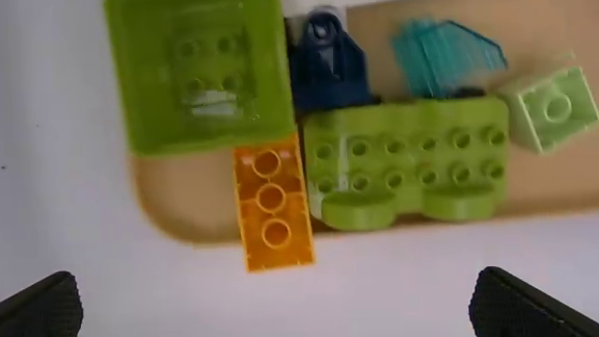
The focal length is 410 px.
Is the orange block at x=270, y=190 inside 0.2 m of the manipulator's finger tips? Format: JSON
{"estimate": true}
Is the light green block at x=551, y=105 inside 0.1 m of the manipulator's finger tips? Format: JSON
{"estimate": false}
